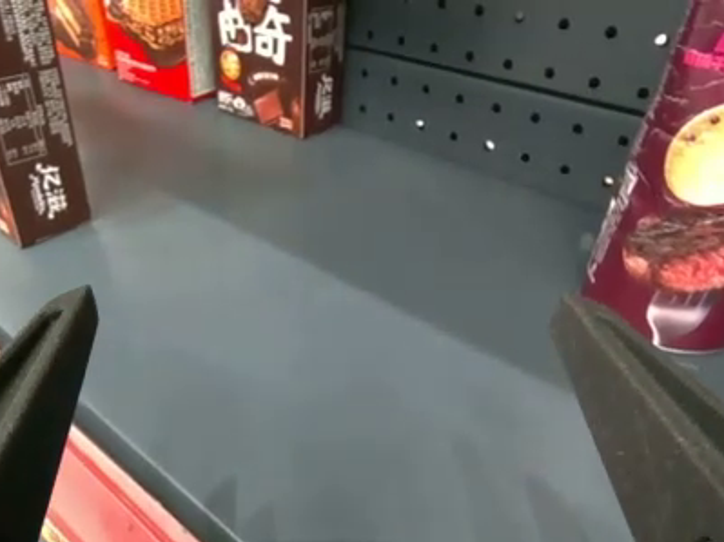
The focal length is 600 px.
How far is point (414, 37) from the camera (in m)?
0.40
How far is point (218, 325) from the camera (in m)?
0.29
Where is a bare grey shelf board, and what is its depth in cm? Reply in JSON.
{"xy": [331, 399], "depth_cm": 25.7}
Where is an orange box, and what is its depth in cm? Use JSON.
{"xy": [77, 48], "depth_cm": 56.0}
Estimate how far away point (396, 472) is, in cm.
23.0
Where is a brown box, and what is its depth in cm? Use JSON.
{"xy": [278, 37], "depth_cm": 41.6}
